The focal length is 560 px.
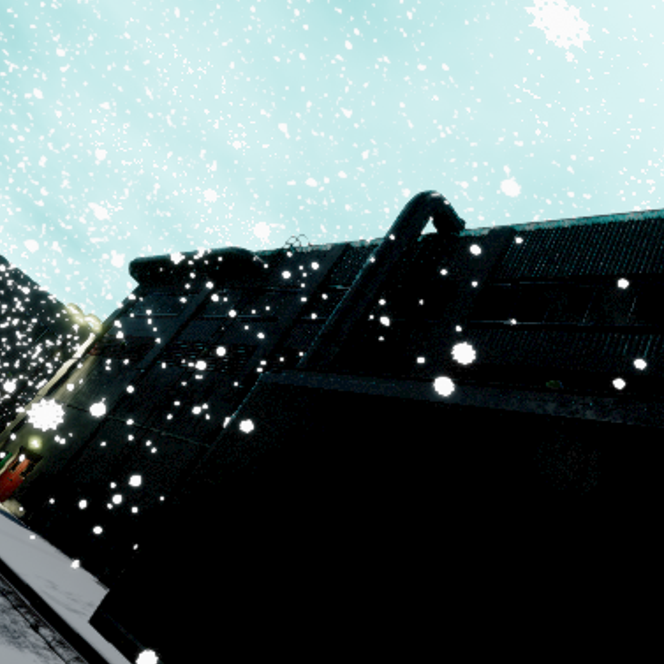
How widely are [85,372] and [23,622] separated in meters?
23.1

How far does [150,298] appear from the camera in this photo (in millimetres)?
34293

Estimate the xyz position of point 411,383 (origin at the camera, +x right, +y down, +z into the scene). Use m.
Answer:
(0.72, 0.44, 4.82)

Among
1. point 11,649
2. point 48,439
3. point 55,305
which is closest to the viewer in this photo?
point 11,649

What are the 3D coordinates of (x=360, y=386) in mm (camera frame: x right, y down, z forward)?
(299, 492, 5146)

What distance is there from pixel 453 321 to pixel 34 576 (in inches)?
468

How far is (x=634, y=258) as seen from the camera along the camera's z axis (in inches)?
561

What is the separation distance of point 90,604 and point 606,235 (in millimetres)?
16033

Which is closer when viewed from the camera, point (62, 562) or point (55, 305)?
point (62, 562)

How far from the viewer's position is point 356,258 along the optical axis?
76.3 feet

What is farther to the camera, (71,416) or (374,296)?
(71,416)

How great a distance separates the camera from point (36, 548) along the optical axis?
702 inches

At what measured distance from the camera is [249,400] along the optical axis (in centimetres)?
621

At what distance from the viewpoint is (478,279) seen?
1730 centimetres

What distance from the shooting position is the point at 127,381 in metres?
27.3

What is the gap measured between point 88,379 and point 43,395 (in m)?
3.31

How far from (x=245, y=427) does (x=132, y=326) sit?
28.7m

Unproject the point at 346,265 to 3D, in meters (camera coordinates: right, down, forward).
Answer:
(0.79, -2.76, 23.37)

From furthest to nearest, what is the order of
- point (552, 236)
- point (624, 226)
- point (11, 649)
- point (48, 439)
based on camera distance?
point (48, 439), point (552, 236), point (624, 226), point (11, 649)

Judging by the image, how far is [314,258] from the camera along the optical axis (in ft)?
83.6

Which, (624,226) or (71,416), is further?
(71,416)

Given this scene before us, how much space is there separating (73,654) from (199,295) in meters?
21.5

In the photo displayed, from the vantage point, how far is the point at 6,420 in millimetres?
55213
